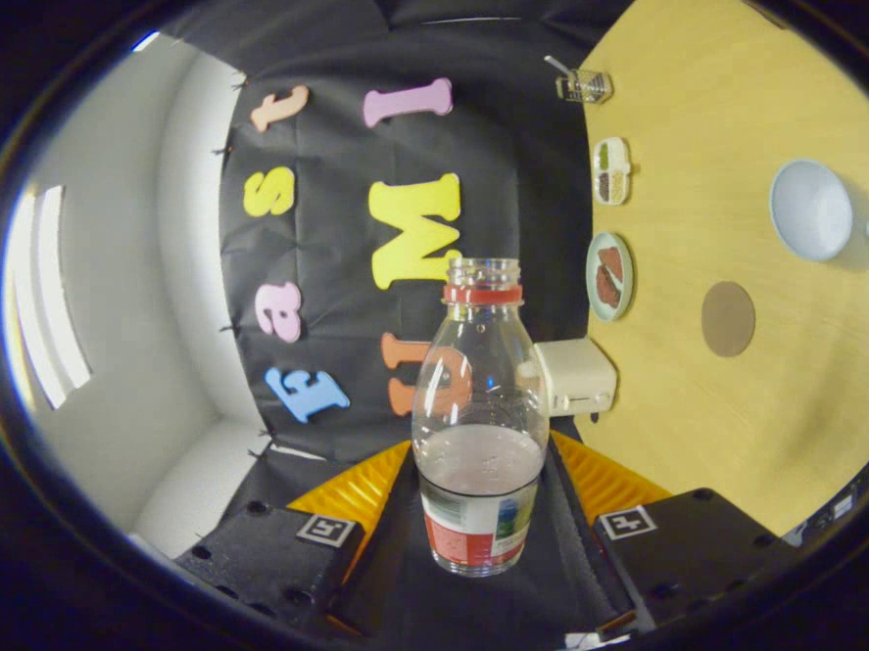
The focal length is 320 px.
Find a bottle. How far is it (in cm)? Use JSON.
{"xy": [481, 419], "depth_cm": 11.0}
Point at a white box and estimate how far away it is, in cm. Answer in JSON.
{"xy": [579, 375], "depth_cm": 63.2}
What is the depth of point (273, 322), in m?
1.08
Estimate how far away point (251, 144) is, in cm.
87.4
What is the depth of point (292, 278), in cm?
101.0
